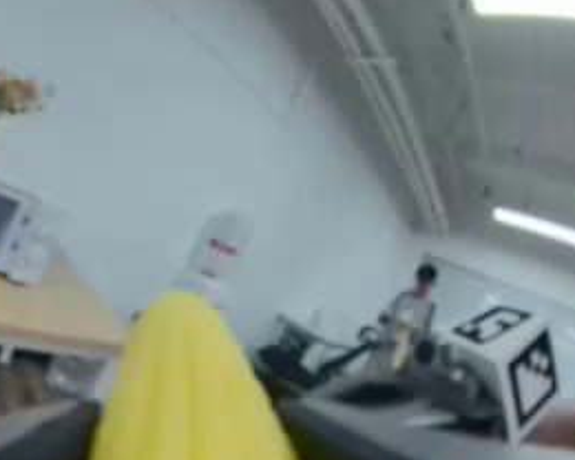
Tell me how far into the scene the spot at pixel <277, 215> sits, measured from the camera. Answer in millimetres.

2787 millimetres.

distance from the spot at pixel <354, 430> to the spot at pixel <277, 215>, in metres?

2.704 metres.

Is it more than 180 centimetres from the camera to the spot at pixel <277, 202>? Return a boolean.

True

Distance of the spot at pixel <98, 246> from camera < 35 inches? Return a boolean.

False

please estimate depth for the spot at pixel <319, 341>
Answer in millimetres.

3213 millimetres.

